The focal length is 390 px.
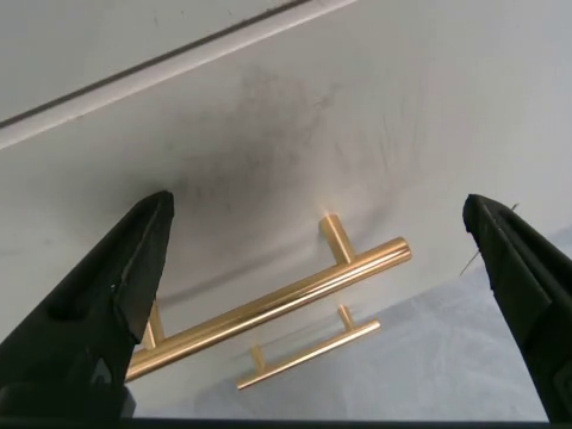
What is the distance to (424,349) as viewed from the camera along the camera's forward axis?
56.2 centimetres

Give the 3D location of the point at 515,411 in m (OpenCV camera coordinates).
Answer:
(0.307, 0.264, 0.512)

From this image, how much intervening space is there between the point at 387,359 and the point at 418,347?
0.048 metres

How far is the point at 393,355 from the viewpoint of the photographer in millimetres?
565

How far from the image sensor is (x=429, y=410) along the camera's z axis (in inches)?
20.79

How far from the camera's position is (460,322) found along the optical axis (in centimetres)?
56.9

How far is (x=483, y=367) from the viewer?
54.0cm

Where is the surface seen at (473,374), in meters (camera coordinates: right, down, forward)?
(0.263, 0.225, 0.538)

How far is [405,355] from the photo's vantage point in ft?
1.845

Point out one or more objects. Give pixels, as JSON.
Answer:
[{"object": "handle", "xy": [269, 303]}]

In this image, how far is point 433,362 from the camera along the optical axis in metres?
0.553

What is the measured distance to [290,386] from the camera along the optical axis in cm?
57.3
